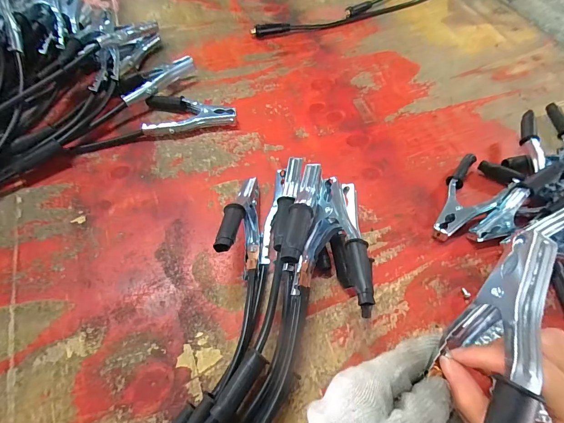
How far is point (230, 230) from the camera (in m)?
0.342
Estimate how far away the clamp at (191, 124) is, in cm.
48.4
